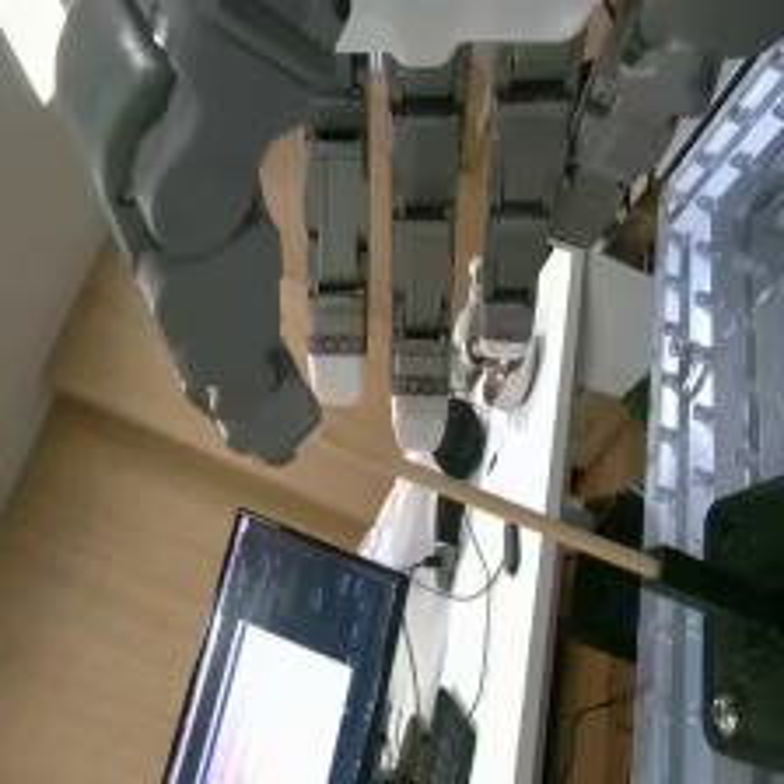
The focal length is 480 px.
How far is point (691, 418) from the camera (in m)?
0.241
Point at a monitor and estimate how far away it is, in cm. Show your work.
Location: (288, 684)
Opposite edges: (205, 647), (383, 697)
Size in pixels = sqrt((383 - 205)^2 + (697 - 647)^2) = 185 px
Actual size ≈ 31.6 cm
Distance from the camera = focal length * actual size / size in pixels = 480 * 31.6 / 185 = 82.0 cm
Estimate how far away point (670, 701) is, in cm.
20.7
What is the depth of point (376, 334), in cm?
266.7
